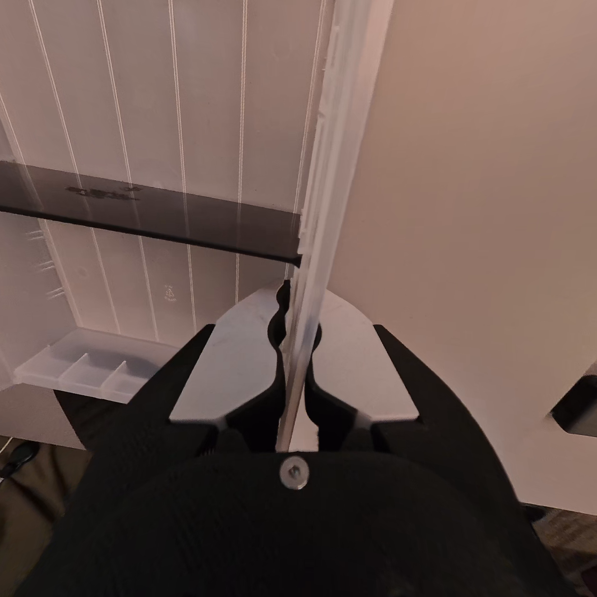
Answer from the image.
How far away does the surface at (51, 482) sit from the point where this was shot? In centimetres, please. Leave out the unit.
37.1

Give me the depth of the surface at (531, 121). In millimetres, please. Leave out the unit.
121

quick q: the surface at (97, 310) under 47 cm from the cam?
yes

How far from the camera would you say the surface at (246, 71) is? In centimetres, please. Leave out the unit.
12.4

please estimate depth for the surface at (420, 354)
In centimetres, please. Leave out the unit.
19.6

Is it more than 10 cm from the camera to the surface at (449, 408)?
no

